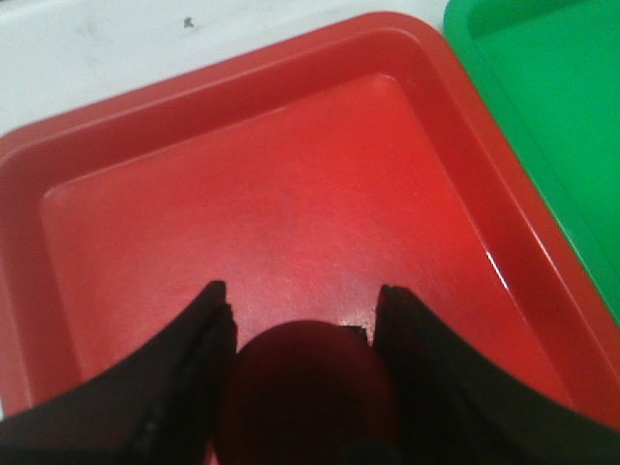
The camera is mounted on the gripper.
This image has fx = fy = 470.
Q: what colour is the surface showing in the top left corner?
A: white
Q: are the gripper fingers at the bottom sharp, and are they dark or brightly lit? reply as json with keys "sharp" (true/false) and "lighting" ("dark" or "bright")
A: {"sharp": false, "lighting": "dark"}
Q: What's farther from the viewpoint: the spot at pixel (284, 159) or the spot at pixel (462, 362)?
A: the spot at pixel (284, 159)
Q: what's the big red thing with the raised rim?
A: a tray
Q: Work out whether the spot at pixel (545, 391) or the spot @ (305, 392) is the more distant one.
A: the spot at pixel (545, 391)
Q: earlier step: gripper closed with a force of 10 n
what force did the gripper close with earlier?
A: 10 n
